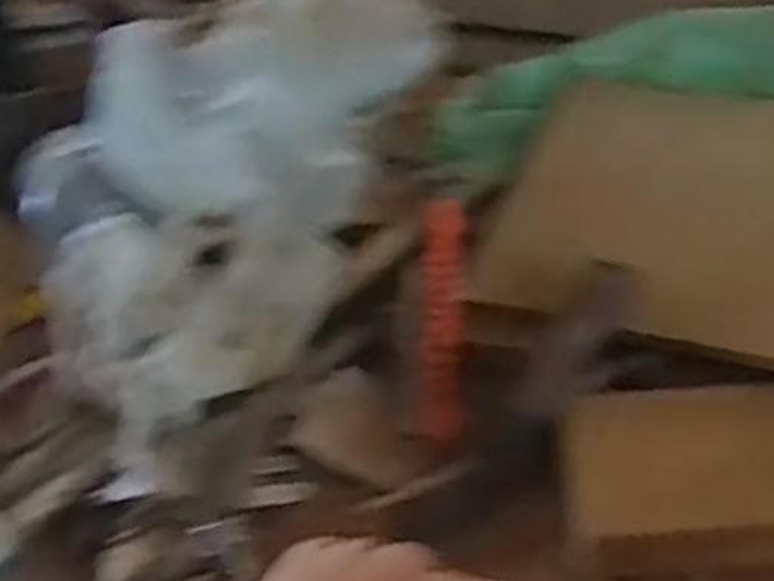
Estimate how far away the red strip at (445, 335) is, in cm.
66.2
